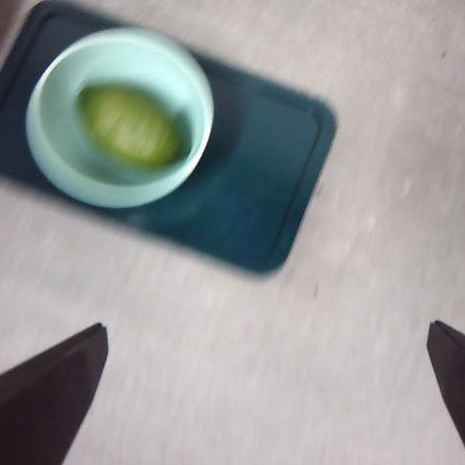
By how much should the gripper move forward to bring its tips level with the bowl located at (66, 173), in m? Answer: about 0.195 m
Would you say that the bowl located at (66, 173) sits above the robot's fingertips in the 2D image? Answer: yes
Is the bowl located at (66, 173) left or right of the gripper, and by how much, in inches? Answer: left 5.5 in
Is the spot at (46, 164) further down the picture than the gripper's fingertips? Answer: no
